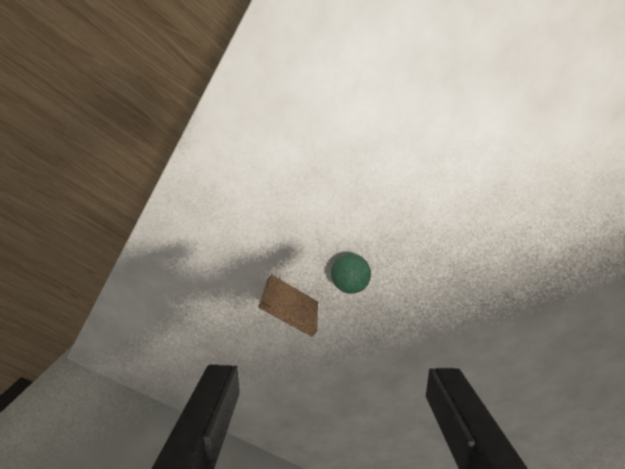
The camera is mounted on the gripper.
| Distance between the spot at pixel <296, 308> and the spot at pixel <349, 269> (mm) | 103 |
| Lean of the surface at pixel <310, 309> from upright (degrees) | 0 |
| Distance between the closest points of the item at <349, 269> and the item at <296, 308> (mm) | 59 |
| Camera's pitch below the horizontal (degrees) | 64 |
